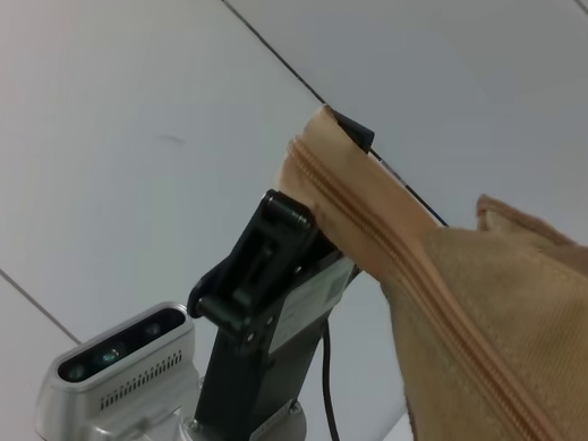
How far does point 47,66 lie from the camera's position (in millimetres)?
722

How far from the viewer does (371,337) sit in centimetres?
80.4

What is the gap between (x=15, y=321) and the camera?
0.736 meters

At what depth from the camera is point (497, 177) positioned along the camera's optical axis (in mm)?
675

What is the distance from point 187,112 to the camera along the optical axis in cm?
76.1

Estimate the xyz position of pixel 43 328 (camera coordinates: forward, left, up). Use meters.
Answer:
(0.741, 0.268, -0.115)

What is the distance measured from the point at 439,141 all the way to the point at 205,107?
0.259 m

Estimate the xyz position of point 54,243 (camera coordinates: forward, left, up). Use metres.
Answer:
(0.741, 0.255, -0.024)

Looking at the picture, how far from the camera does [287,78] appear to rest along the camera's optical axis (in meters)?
0.775

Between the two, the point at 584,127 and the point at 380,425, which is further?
the point at 380,425

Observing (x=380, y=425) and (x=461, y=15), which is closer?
(x=461, y=15)

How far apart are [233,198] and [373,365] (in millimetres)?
254

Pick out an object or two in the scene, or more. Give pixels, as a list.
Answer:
- zipper (442, 323)

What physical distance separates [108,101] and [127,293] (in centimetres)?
20.7

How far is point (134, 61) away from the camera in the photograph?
28.98 inches

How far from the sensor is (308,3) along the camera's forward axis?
67.2cm

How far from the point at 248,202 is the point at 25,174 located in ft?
0.776
